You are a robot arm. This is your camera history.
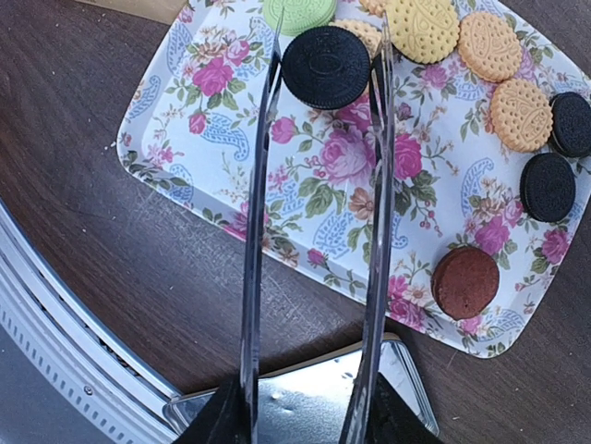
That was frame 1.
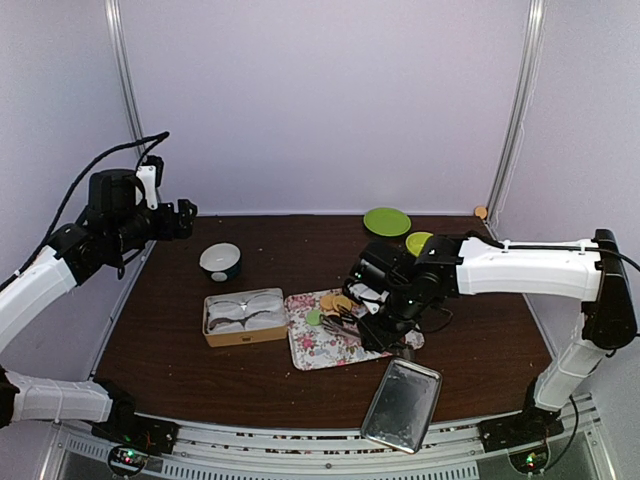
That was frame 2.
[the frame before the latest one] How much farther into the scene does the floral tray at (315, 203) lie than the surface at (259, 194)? 9.3 cm behind.
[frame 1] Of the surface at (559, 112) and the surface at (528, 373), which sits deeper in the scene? The surface at (528, 373) is more distant.
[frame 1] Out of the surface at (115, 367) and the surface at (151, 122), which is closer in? Should be the surface at (151, 122).
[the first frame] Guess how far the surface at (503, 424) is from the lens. 19.6 cm.
